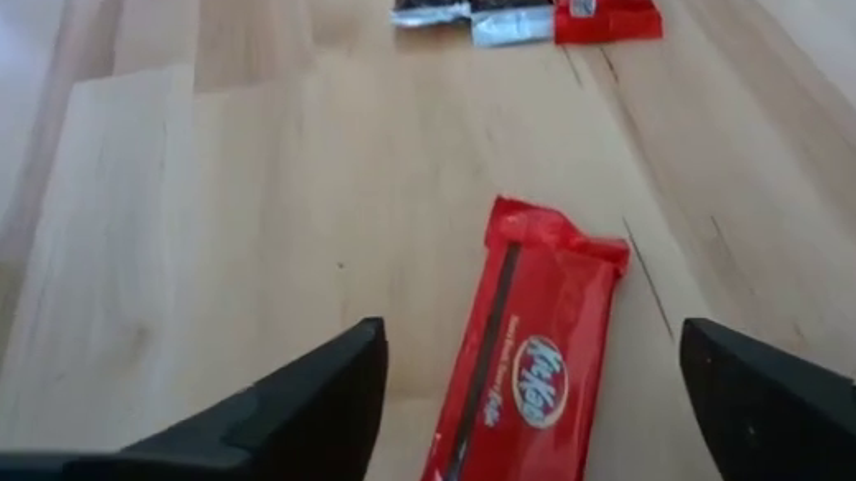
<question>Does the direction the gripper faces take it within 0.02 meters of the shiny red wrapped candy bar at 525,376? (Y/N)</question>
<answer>Y.</answer>
